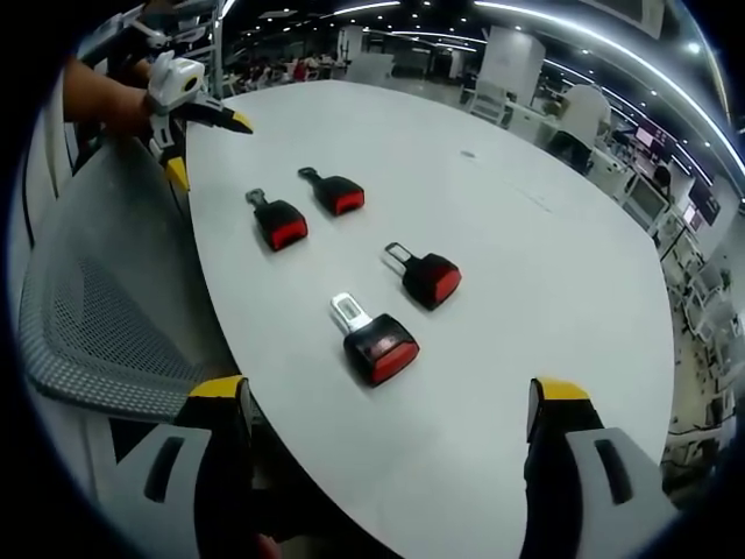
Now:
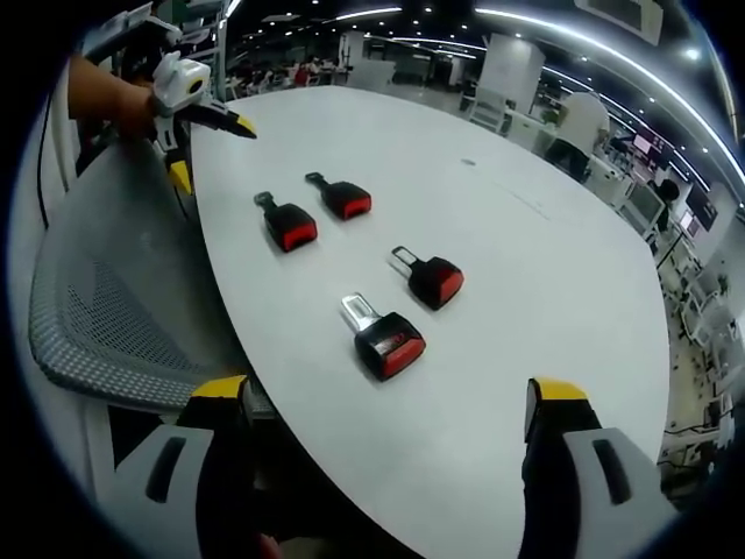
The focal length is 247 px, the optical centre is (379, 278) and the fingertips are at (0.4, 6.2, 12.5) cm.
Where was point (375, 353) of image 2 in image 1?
[364, 358]
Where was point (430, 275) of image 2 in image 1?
[425, 273]
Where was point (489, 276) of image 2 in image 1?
[488, 273]
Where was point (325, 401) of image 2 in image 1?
[313, 407]
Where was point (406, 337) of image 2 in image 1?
[398, 340]
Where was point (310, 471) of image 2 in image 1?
[299, 478]
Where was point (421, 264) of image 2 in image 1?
[416, 262]
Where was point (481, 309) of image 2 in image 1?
[479, 308]
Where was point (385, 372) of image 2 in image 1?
[376, 377]
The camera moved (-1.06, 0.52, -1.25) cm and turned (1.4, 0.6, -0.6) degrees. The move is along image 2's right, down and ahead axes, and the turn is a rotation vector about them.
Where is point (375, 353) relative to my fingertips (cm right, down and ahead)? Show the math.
In image 1: (364, 358)
Lens distortion: small
With the camera's turn undone = (364, 358) rotated by (-1.4, -0.6, 0.6) degrees = (360, 365)
Disparity in x = 360 − 375 = -15 px
Pixels from centre = 360 − 379 = -19 px
Depth = (focal length × move right − pixels from centre × move ahead) ÷ disparity = (247 × (-1.06) − (-19) × (-1.25)) ÷ (-15) = (-261.82 − 23.75) ÷ (-15) = -285.57 ÷ (-15) = 19.0 cm
Right of the camera ≈ -0.4 cm
Down from the camera ≈ 6.0 cm
From the fingertips = (right, down, depth) − fingertips = (-0.4, 6.0, 19.0) − (0.4, 6.2, 12.5) = (-0.8, -0.2, 6.5) cm
If I closed now, would that point be between the fingertips? no
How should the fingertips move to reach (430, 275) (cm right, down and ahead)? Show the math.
In image 1: (425, 273)
Lens distortion: small
With the camera's turn undone = (425, 273) rotated by (-1.4, -0.6, 0.6) degrees = (422, 280)
Disparity in x = 422 − 430 = -8 px, too small to triangulate
Depth by eye ≈ 26.4 cm
Right of the camera = (x − centre x) × depth ÷ focal length = (430 − 379) × 26.4 ÷ 247 = 5.5 cm
Down from the camera = (y − centre y) × depth ÷ focal length = (275 − 278) × 26.4 ÷ 247 = -0.3 cm
From the fingertips = (right, down, depth) − fingertips = (5.5, -0.3, 26.4) − (0.4, 6.2, 12.5) = (5.1, -6.5, 13.9) cm
If I closed now, would that point be between the fingertips? no
